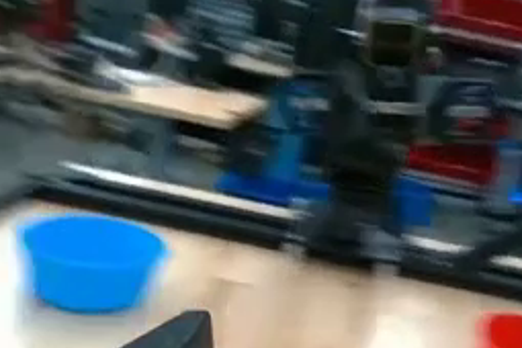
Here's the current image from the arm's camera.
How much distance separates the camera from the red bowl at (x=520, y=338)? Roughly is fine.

59 cm

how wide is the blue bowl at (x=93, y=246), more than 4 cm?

Yes

